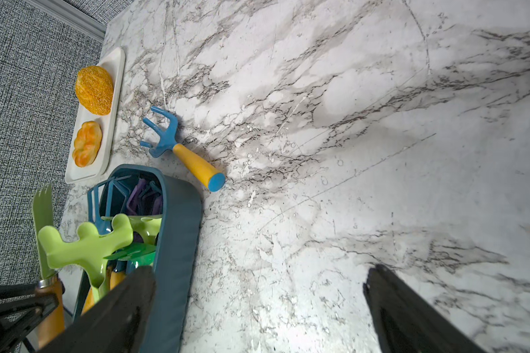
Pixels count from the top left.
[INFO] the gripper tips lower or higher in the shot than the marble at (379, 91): lower
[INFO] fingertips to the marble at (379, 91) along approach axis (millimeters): 151
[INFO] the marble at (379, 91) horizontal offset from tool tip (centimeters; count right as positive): +11
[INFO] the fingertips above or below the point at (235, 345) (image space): above
